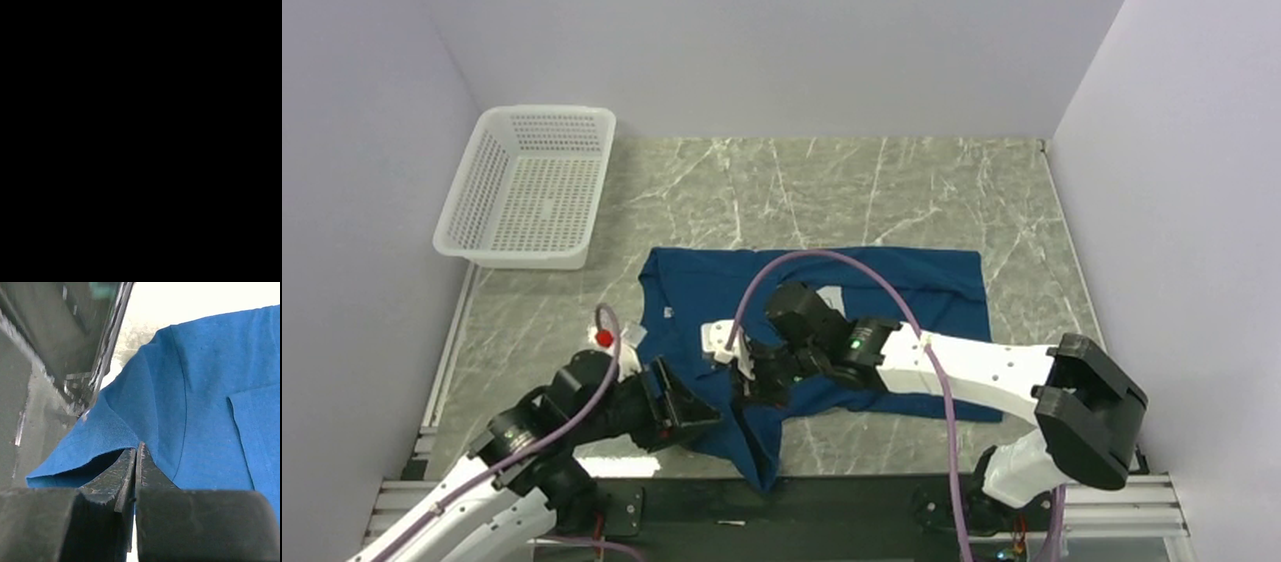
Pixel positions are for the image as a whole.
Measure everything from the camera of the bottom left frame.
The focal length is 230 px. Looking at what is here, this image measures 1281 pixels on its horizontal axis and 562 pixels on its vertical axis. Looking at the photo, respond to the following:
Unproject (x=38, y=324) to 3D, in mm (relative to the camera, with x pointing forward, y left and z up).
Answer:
(82, 36, 35)

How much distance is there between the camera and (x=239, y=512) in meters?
0.031

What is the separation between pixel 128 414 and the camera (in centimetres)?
18.8

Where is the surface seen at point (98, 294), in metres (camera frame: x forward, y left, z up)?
(0.079, 0.014, 0.044)

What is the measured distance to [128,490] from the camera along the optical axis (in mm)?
80

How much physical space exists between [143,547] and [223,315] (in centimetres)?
28.0

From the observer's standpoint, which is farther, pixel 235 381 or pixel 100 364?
pixel 235 381

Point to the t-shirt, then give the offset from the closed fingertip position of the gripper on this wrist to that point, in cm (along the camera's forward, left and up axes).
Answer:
(229, 369), offset (10.2, -10.0, 7.6)

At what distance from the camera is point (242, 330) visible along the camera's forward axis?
0.833 feet

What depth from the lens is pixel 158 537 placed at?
0.030 metres

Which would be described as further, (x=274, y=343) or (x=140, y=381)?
(x=274, y=343)

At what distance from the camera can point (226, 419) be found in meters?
0.248

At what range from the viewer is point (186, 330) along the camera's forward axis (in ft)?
0.826

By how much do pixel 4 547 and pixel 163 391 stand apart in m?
0.234

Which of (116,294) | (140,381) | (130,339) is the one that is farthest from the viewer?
(130,339)

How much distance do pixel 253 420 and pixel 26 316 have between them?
234mm

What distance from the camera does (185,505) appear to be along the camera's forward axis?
3.2 cm

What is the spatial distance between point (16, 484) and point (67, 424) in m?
0.087
